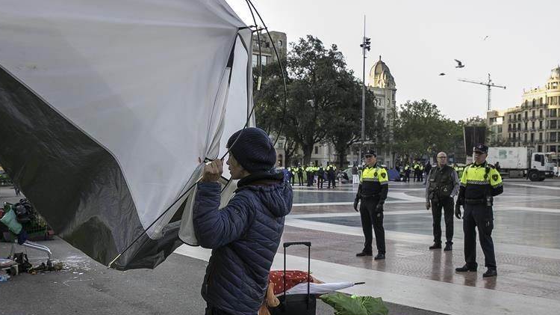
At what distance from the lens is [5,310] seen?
20.4 feet

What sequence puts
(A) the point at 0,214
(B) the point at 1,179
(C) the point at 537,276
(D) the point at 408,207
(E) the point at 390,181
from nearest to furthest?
(C) the point at 537,276 → (A) the point at 0,214 → (D) the point at 408,207 → (B) the point at 1,179 → (E) the point at 390,181

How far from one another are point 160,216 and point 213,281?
20.5 inches

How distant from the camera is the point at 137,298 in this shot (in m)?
6.87

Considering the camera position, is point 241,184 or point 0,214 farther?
point 0,214

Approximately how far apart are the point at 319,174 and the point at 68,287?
1323 inches

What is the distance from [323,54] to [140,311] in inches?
2006

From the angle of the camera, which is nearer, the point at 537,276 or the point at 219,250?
the point at 219,250

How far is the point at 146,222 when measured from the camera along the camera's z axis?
2.58 m

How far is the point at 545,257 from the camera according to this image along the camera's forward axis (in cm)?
1024

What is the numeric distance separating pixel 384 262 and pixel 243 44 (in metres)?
7.18

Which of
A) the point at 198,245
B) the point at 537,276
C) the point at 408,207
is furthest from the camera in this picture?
the point at 408,207

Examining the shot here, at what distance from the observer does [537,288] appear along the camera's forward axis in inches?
303

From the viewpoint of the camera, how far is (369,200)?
34.1 ft

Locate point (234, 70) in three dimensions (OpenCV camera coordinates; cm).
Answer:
(-27, -50, 315)

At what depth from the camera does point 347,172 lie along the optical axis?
5482cm

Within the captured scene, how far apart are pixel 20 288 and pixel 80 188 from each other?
575 cm

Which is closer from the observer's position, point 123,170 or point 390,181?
point 123,170

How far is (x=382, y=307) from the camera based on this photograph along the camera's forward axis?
14.3ft

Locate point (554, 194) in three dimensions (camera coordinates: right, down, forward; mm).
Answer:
(15312, 2110, 31559)

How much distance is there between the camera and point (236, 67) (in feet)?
10.4

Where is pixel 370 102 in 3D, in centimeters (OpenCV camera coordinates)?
(971, -592, 5992)

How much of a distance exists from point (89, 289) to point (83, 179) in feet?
17.9
